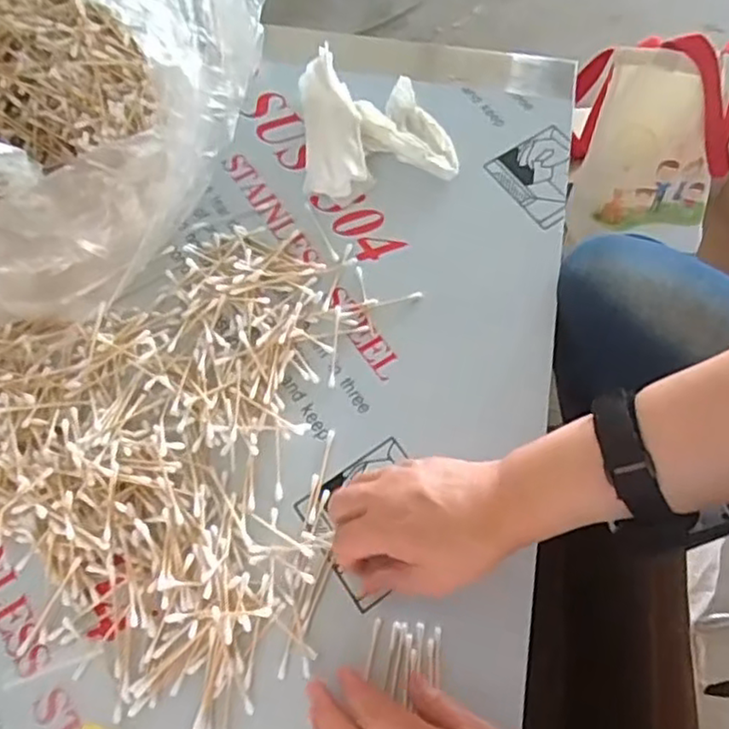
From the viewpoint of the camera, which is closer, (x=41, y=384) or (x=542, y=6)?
(x=41, y=384)

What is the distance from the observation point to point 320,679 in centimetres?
44.5

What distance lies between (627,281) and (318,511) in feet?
0.95

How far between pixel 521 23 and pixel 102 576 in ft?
4.36

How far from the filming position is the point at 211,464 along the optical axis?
51.7 centimetres

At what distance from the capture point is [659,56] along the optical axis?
849mm

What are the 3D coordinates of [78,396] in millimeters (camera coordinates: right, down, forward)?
(-215, 25, 539)

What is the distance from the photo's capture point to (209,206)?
2.085 ft

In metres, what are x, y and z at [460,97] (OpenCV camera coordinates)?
(0.097, -0.263, 0.674)

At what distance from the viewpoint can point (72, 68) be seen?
0.58m

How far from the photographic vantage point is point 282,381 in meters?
0.55

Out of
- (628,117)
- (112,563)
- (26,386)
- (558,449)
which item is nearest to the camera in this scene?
(558,449)

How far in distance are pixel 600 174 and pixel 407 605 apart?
735mm

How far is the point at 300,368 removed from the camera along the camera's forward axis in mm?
554

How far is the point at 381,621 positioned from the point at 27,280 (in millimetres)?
348

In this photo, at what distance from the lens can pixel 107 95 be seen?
0.57m

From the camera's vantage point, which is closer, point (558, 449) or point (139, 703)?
point (558, 449)

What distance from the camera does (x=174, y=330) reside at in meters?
0.57

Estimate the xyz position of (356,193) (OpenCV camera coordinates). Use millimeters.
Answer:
(-5, -155, 628)

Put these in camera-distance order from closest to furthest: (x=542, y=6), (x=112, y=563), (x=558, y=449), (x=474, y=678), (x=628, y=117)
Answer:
(x=558, y=449)
(x=474, y=678)
(x=112, y=563)
(x=628, y=117)
(x=542, y=6)

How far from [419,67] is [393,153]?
0.416ft

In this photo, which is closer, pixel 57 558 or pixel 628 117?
pixel 57 558

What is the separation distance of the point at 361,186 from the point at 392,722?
0.44 meters
